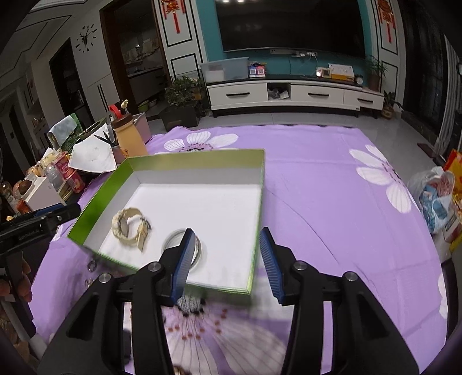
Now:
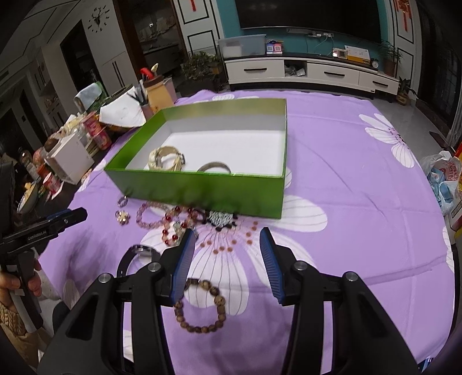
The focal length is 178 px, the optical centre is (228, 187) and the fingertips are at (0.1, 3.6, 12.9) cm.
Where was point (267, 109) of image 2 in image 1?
[243, 161]
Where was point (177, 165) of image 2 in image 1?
[141, 234]
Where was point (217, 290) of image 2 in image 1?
out of view
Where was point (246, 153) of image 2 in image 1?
[217, 218]
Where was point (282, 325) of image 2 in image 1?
out of view
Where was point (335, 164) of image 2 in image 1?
[320, 228]
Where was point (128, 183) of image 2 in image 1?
[93, 250]
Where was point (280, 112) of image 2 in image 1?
[258, 164]
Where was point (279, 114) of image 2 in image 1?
[257, 167]
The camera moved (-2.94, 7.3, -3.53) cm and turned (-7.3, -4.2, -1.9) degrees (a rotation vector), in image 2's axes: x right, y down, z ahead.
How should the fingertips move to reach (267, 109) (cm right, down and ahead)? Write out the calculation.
Same point in image 1: (243, 161)
Lens distortion: too large to triangulate
Estimated depth ~ 30.8 cm
Right of the camera ~ 7.3 cm
Down from the camera ~ -14.8 cm
From the fingertips = (right, down, depth) - fingertips = (7.3, -14.8, 30.8) - (0.1, 3.6, 12.9) = (7.2, -18.4, 17.9) cm
Between the fingers? no
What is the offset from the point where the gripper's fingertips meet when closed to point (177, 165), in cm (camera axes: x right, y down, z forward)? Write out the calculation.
Same point in image 1: (141, 234)
Lens distortion: too large to triangulate
Estimated depth ~ 29.5 cm
Right of the camera ~ -8.7 cm
Down from the camera ~ -3.7 cm
From the fingertips = (right, down, depth) - fingertips = (-8.7, -3.7, 29.5) - (0.1, 3.6, 12.9) = (-8.8, -7.3, 16.6) cm
Between the fingers? no
